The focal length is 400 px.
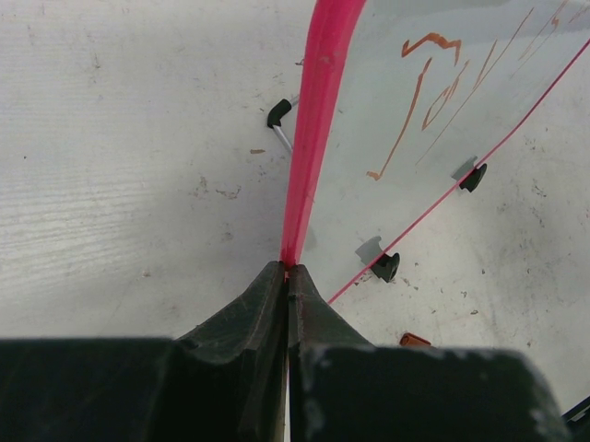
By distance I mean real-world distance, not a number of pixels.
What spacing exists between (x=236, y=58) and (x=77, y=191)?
0.154 meters

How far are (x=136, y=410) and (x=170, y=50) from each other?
30.5cm

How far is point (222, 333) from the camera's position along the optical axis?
0.264 feet

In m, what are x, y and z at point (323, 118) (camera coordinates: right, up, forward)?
(0.004, 0.015, 0.060)

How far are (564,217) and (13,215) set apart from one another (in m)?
0.570

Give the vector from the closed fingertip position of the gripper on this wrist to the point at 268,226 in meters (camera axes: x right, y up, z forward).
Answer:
(-0.018, 0.015, 0.163)

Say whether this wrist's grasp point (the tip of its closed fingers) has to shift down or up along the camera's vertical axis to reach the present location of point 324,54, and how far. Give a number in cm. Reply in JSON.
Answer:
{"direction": "up", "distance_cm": 4.0}

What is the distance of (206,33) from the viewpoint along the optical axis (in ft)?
1.002

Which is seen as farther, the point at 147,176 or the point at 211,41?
the point at 211,41

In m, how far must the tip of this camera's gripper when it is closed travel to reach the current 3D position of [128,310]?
0.161

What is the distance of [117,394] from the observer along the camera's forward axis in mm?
31

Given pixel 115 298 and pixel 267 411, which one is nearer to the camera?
pixel 267 411

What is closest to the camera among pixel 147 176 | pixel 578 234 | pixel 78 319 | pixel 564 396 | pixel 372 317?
pixel 78 319

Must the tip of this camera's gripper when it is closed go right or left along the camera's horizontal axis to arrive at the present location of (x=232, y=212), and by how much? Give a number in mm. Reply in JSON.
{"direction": "left", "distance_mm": 44}

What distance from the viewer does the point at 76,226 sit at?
0.253 m

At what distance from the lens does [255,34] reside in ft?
1.064

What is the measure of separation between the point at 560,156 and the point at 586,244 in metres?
0.123

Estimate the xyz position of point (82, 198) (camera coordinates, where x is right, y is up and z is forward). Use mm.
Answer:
(-136, 14, 257)

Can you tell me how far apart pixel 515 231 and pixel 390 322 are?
20.6 cm

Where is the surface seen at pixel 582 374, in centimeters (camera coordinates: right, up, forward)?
(35.7, -19.1, 48.2)

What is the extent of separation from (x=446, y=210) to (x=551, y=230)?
17.9 cm

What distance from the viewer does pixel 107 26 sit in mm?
274

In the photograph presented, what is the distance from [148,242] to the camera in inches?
10.71

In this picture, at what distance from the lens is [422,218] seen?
0.387m

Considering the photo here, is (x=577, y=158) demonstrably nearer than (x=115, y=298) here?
No

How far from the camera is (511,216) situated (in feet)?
1.468

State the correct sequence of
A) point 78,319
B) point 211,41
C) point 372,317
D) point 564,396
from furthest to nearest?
point 564,396 → point 372,317 → point 211,41 → point 78,319
